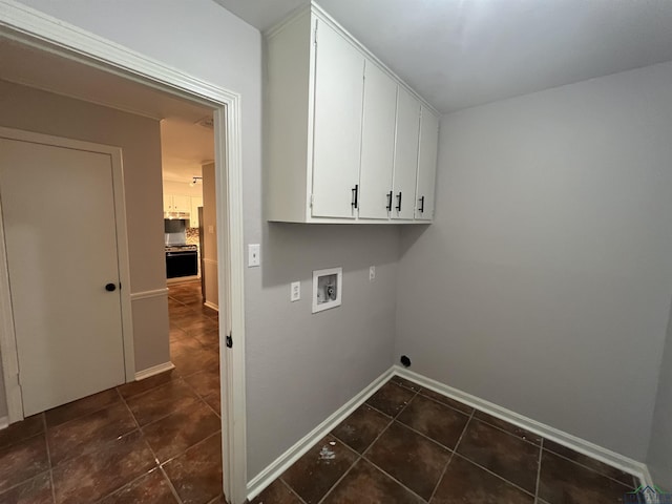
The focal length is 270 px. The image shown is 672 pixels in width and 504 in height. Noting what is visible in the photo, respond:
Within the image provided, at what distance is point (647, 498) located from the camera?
153 cm

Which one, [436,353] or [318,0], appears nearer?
[318,0]

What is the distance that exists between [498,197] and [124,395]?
11.7 ft

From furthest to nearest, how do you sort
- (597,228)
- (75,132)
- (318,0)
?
(75,132)
(597,228)
(318,0)

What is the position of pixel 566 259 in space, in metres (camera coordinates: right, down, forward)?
(1.60, 0.05, 1.85)

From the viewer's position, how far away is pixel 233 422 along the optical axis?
4.58 ft

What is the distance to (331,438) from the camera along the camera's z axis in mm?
1920

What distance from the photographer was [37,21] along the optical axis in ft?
2.59

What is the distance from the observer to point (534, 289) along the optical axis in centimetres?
198

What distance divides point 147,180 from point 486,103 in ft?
9.82

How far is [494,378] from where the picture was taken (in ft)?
7.20

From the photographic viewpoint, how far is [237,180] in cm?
128

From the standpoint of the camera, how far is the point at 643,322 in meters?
1.64

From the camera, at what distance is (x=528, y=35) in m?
1.32

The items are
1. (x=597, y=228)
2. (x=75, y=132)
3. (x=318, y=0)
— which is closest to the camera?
(x=318, y=0)

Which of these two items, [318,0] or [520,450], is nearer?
[318,0]

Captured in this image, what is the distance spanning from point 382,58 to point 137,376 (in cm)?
337

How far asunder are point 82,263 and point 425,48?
2.94 meters

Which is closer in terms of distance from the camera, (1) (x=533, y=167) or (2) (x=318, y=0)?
(2) (x=318, y=0)

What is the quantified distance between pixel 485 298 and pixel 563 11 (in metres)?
1.78

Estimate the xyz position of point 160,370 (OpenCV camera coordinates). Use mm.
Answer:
(-1791, 1203, 2705)

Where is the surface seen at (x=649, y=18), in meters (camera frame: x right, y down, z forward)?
(1.41, -1.05, 1.20)

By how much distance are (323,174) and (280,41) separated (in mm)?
683
